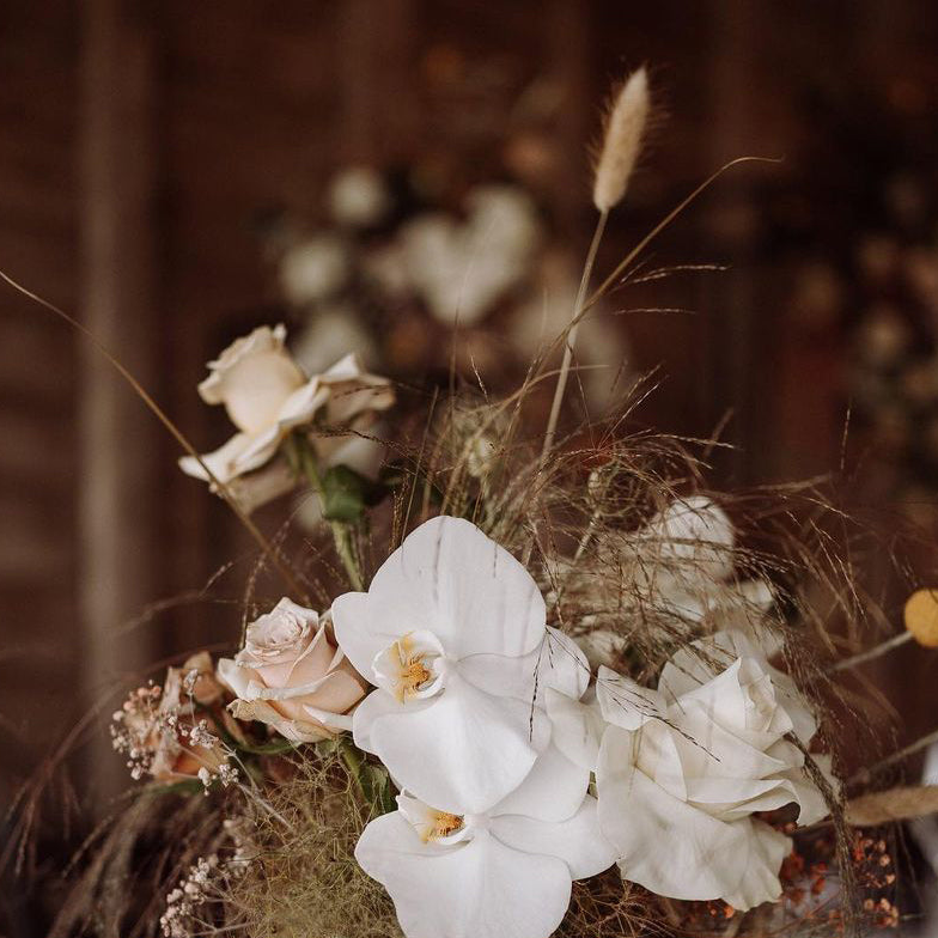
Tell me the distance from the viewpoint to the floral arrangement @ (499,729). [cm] 85.1 centimeters
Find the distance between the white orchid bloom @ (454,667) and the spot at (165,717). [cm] 12.9 centimeters
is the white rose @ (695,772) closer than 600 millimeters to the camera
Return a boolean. False
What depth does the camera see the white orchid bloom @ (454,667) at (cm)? 86.0 centimeters
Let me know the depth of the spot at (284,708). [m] 0.872 meters
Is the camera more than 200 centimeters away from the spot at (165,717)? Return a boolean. False
